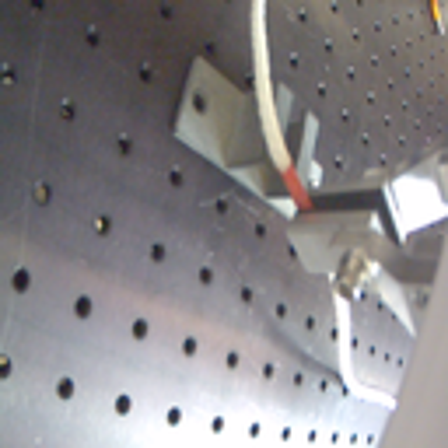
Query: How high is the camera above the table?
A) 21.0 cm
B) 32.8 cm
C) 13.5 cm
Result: C)
